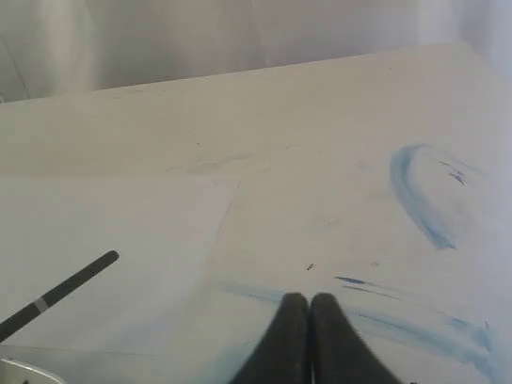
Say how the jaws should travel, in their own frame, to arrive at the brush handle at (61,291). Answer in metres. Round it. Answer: It's 0.16 m left, 0.09 m down and 0.18 m forward in the gripper's frame.
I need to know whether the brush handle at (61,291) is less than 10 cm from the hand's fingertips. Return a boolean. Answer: false
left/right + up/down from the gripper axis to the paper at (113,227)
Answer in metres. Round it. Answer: Aligning the claw with the paper at (113,227) in the end effector's frame takes 0.17 m left and 0.09 m down.
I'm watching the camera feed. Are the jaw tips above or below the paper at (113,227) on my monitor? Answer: The jaw tips appear below the paper at (113,227) in the photo.
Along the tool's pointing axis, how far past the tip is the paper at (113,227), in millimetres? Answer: The paper at (113,227): 293 mm.
